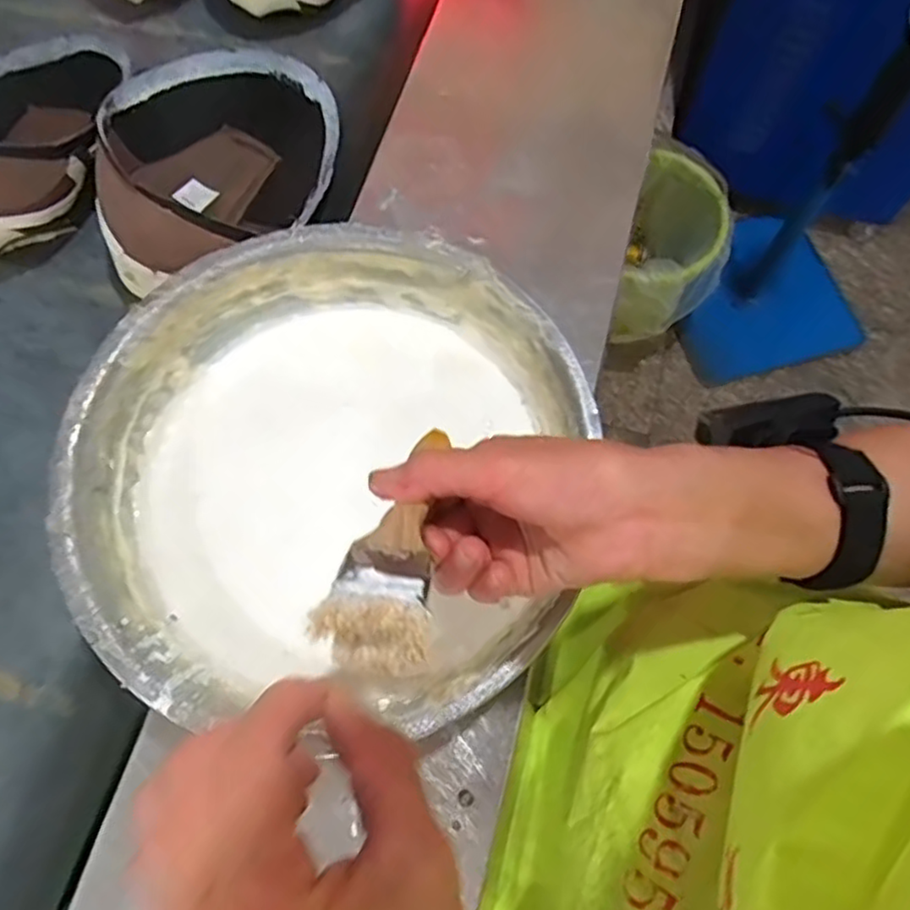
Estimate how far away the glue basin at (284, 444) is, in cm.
45.6
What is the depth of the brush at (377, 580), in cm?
27.6
